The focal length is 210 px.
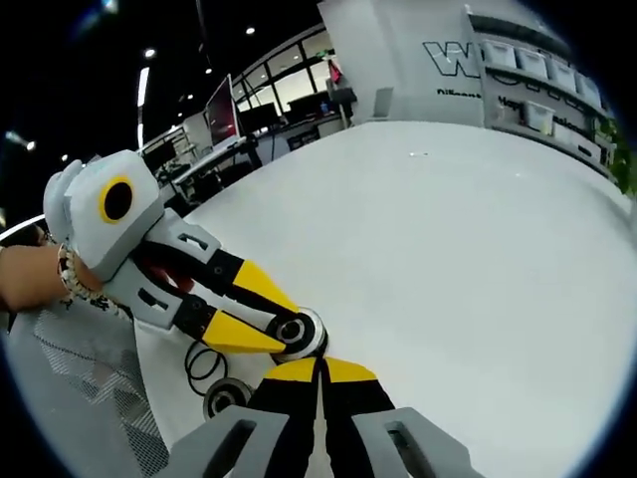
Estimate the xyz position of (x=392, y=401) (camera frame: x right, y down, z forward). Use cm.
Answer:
(4.1, 8.5, 9.4)

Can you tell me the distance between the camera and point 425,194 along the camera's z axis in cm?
25.0

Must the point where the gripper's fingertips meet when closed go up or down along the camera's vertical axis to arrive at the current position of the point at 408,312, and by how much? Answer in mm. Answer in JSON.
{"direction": "up", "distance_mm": 21}

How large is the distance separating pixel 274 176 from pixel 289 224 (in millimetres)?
269

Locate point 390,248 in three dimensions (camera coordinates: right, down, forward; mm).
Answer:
(65, -6, 191)

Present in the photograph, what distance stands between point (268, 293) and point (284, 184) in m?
0.331

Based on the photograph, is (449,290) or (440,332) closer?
(440,332)

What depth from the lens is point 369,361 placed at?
0.118 metres

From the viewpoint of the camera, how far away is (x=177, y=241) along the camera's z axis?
0.407 ft

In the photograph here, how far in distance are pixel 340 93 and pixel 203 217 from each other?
87.10 inches

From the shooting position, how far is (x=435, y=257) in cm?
16.7

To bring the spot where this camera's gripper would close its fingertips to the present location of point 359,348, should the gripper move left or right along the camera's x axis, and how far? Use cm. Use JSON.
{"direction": "right", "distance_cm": 2.1}

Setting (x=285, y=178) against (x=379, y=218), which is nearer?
(x=379, y=218)

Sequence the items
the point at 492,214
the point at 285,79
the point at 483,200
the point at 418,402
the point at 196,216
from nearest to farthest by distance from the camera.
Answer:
the point at 418,402, the point at 492,214, the point at 483,200, the point at 196,216, the point at 285,79

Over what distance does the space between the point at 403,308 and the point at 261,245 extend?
182 millimetres

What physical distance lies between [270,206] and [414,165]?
0.271 meters

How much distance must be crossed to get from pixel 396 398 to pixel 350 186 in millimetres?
293

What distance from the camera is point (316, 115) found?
6.756 ft

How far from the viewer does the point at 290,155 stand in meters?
0.643

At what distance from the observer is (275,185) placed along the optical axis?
426 millimetres

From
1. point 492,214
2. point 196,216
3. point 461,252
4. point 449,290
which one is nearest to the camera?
point 449,290

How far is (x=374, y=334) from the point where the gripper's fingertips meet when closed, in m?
0.034

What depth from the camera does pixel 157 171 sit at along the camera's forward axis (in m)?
2.587

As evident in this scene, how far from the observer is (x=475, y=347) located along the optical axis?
100 mm

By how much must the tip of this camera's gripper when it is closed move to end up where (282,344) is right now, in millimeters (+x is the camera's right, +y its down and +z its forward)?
(-27, -9, -11)

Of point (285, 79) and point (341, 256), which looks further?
point (285, 79)

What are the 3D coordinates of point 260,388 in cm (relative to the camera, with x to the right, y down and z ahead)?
(-2.4, 5.3, 6.8)
